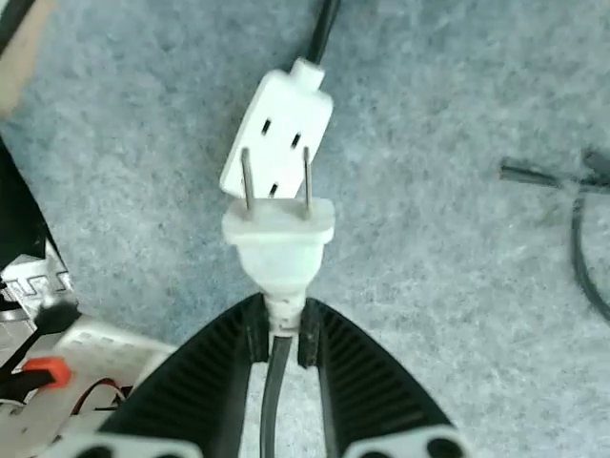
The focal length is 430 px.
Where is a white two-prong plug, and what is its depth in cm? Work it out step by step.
Position in the image: (280, 236)
Edge pixels: (222, 221), (323, 250)
Span in pixels = √((323 − 222)² + (250 − 221)²) = 105 px
True span ≈ 2.8 cm
Distance from the camera = focal length × true span ÷ span in pixels = 430 × 2.8 ÷ 105 = 11.5 cm
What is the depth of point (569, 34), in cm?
15.1
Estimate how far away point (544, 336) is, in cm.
21.9
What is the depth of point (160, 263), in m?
0.21
